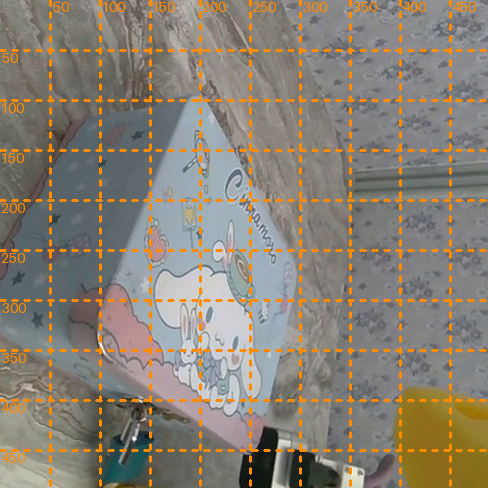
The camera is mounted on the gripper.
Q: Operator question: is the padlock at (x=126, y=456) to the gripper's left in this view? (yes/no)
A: Yes
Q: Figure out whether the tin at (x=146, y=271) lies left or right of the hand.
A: Left
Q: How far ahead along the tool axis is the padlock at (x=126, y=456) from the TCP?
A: 4.4 inches
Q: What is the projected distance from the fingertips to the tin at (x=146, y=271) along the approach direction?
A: 3.8 inches
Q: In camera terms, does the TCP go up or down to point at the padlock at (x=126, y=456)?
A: Down
